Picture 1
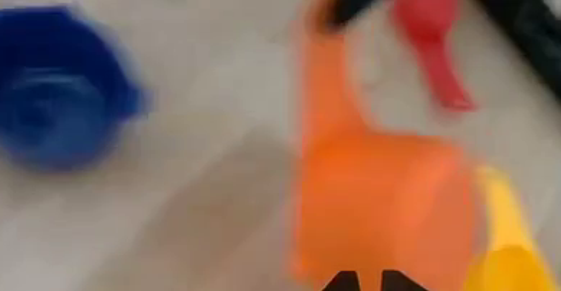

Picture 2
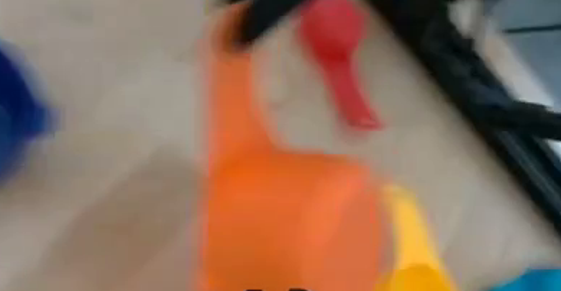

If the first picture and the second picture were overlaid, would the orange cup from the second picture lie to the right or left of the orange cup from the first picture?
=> left
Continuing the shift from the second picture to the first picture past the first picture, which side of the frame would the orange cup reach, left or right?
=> right
